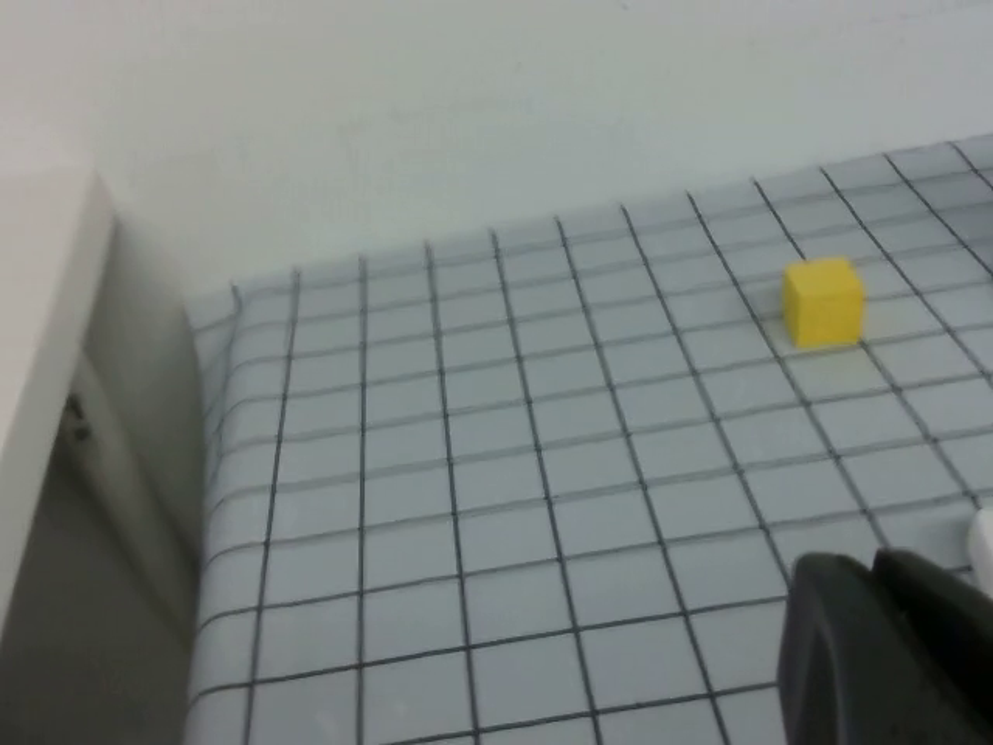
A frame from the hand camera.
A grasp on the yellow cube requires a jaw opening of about 1.9 inches.
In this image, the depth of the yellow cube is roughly 22.7 inches.
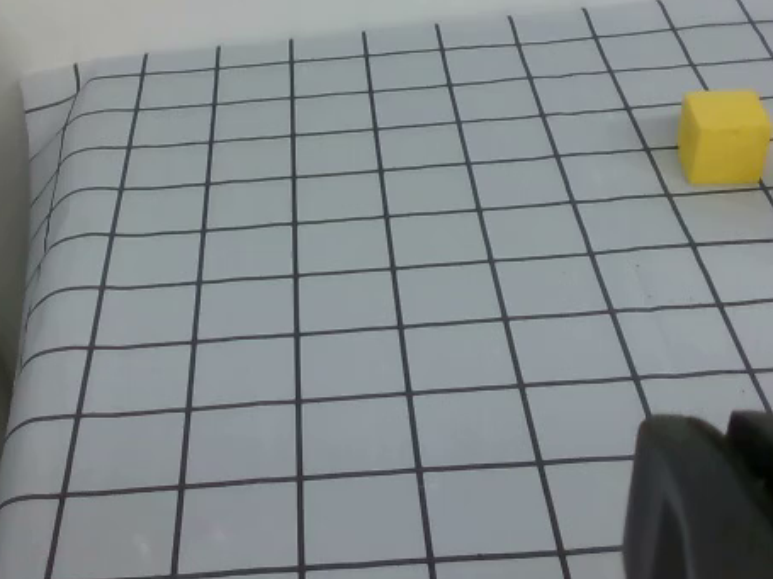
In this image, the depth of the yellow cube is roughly 22.4 inches.
